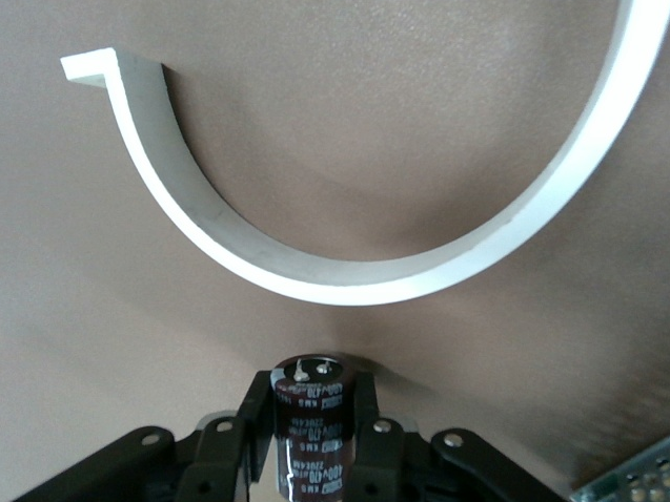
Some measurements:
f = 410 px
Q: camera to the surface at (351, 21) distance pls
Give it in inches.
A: 5.0 inches
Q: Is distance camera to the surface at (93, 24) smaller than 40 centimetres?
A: yes
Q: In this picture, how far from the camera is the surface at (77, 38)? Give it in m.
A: 0.171 metres
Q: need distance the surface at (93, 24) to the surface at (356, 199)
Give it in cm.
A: 13.1 centimetres
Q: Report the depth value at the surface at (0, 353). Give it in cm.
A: 26.5 centimetres
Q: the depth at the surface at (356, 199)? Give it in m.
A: 0.144 metres
